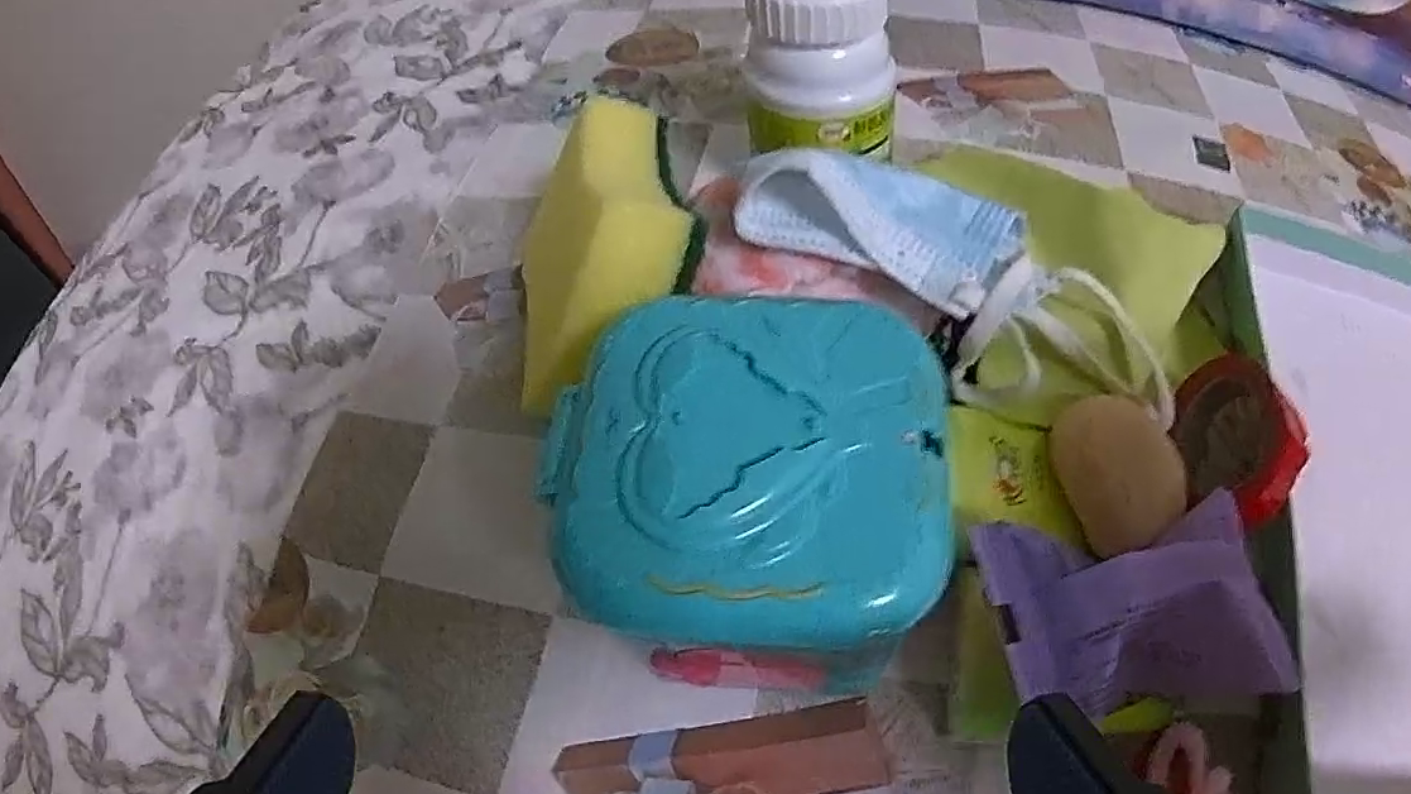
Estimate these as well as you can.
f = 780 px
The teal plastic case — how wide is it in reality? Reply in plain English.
It measures about 3.4 inches.

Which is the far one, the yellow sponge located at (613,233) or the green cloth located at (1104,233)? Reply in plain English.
the green cloth

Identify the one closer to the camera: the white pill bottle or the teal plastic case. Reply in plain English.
It's the teal plastic case.

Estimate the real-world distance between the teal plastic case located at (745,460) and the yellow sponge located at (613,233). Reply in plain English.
Around 3.0 inches.

